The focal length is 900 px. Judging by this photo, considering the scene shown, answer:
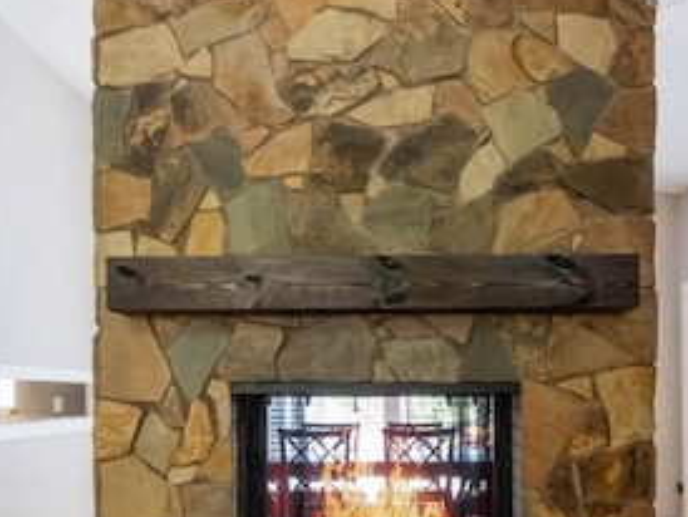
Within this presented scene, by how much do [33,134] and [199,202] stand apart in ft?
10.2

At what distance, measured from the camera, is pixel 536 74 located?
3.18 m

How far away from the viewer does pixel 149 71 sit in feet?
10.6

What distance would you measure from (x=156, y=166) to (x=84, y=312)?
361 cm

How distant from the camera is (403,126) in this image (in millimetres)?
3163

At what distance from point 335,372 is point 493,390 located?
54 centimetres

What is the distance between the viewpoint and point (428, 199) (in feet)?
10.2

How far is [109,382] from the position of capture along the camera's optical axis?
3.07m

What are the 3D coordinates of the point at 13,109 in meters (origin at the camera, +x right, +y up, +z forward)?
(-1.93, 0.85, 5.58)

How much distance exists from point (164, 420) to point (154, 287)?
1.49 feet

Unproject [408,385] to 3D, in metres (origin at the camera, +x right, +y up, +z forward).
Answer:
(0.22, -0.44, 3.04)

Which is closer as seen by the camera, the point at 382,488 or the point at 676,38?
the point at 382,488

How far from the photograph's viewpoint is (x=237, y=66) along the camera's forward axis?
3.24m

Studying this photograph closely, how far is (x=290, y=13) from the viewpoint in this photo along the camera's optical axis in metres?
3.26

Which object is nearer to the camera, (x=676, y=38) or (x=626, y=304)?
(x=626, y=304)

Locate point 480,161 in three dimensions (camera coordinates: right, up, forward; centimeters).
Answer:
(47, 32, 314)

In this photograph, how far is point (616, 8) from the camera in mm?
3212

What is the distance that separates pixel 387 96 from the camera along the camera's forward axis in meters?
3.19

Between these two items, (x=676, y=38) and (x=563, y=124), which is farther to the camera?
(x=676, y=38)

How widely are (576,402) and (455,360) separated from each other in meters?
0.44

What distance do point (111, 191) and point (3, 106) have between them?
2622 millimetres
